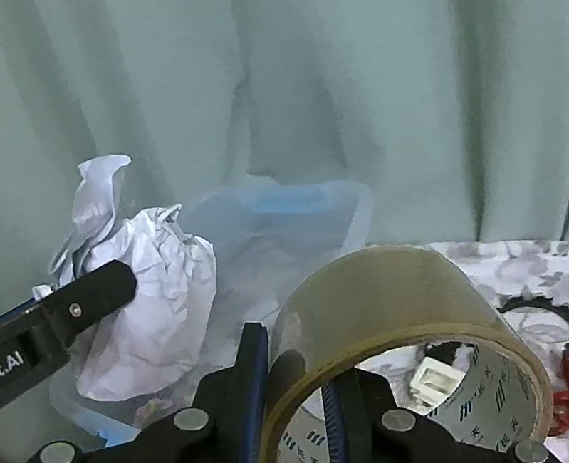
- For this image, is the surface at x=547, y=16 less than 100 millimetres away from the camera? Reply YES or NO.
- NO
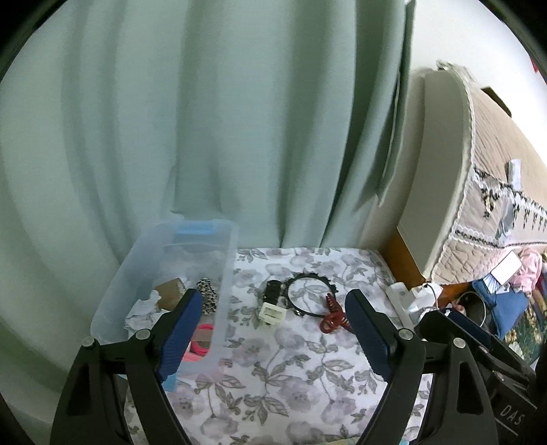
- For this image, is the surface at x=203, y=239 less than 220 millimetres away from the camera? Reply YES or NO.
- NO
